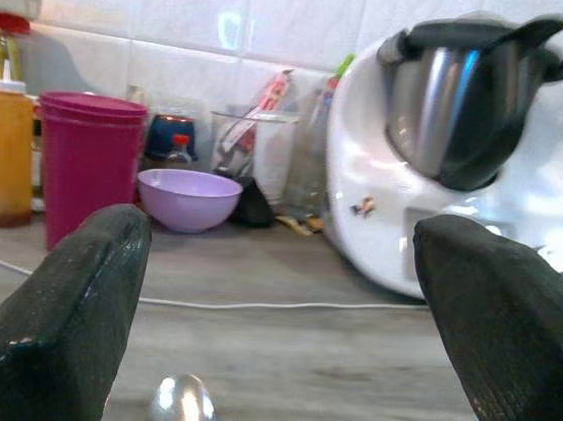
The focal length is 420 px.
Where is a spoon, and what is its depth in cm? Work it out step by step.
Position in the image: (177, 413)
Edges: (148, 413), (215, 413)
Apparent size = 215 - 148 = 67 px
Real size: about 3.8 cm
Depth = focal length * real size / apparent size = 420 * 3.8 / 67 = 23.8 cm
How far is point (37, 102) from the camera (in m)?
0.488
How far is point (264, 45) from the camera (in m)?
0.711
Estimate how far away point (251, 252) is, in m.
0.529
